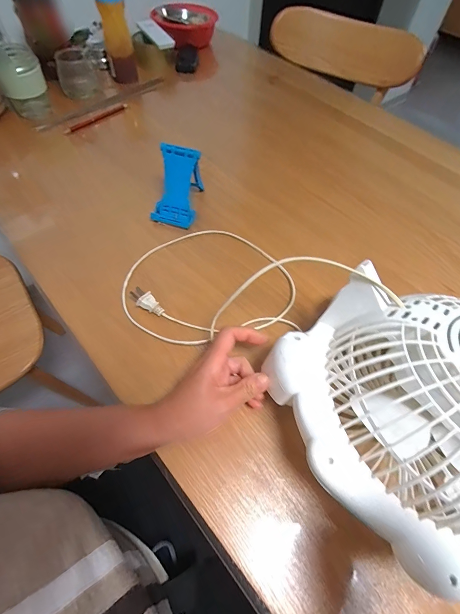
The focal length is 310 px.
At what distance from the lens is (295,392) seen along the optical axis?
28.9cm

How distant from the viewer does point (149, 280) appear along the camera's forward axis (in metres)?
0.467

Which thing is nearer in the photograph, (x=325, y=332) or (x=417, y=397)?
(x=417, y=397)

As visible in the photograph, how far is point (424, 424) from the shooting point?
0.270 m

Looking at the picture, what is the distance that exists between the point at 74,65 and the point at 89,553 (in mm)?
829

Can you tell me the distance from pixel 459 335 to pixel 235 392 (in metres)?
0.194

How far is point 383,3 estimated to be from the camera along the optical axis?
5.724 feet

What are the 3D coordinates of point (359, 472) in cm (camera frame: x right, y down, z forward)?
(10.3, 13.1, 24.8)

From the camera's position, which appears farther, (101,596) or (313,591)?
(313,591)

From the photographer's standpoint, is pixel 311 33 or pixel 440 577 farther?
pixel 311 33

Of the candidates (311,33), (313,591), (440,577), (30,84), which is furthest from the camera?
(311,33)

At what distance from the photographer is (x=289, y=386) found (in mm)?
293

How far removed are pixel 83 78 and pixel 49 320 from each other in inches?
30.19

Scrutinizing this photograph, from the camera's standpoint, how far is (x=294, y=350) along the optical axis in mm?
302

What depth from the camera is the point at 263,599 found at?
27.2 cm

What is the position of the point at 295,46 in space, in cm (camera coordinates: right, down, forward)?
(21.4, -84.5, 101.8)

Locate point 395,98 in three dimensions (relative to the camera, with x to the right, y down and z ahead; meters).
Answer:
(1.204, -1.517, 2.281)

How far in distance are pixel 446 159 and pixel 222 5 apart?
0.934m

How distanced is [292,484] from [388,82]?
121.0cm

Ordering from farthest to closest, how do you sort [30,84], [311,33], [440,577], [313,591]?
[311,33] → [30,84] → [313,591] → [440,577]

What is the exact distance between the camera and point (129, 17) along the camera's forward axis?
2.708ft

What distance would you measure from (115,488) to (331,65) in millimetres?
1327

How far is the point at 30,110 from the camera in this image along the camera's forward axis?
2.152 ft
